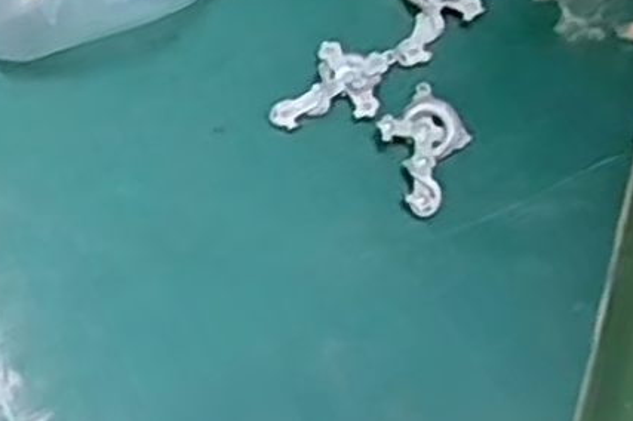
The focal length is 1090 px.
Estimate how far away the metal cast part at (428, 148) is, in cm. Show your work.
Edge pixels: (376, 126), (442, 201)
Real size ≈ 3.6 cm
Apparent size = √((442 - 376)² + (201 - 126)²) = 100 px
Depth = focal length × real size / apparent size = 1090 × 3.6 / 100 = 39.2 cm
